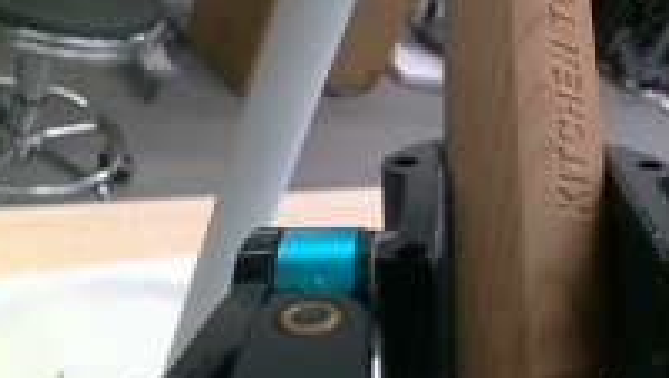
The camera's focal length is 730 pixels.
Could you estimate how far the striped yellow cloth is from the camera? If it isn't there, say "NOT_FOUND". NOT_FOUND
